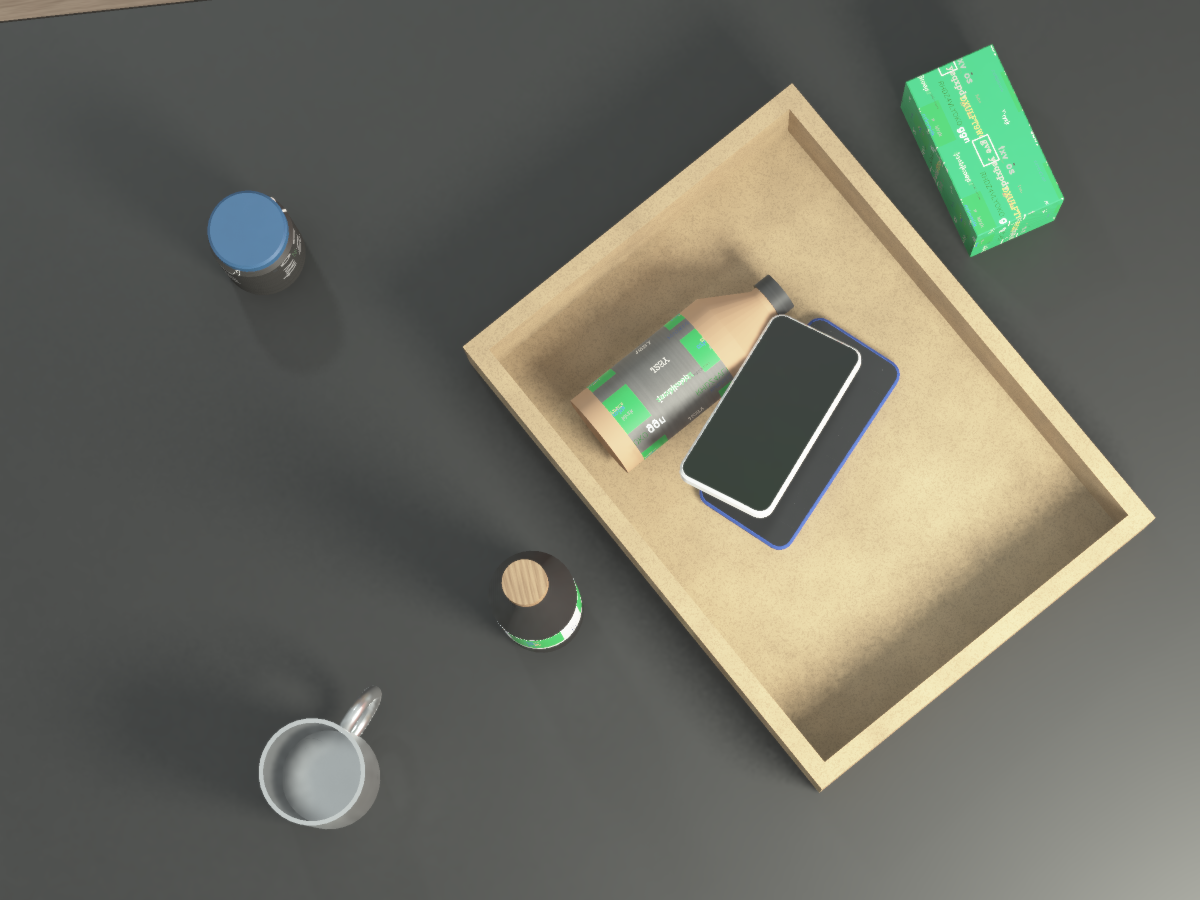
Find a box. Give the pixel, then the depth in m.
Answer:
(981, 150), 2.572 m

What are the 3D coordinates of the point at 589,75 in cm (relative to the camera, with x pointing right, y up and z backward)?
(-0.8, 27.5, -267.3)

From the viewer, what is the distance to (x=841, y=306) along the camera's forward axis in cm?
264.2

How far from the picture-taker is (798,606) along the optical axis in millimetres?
2615

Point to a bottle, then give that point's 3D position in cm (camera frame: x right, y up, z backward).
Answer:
[677,372], at (5.5, 5.5, -257.4)

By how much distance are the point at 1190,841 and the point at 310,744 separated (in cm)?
63.1

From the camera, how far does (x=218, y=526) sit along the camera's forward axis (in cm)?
264.0

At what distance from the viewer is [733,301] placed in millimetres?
2594

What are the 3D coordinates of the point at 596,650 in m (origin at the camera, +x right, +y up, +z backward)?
(-0.003, -0.144, -2.620)

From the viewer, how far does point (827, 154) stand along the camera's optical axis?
2.583 m

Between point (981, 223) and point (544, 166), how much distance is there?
12.93 inches

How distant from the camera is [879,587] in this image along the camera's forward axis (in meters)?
2.615

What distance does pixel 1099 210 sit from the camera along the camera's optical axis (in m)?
2.647

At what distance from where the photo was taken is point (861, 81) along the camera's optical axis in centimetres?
266.6

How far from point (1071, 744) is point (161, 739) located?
2.138 ft

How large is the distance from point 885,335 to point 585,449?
0.232 meters
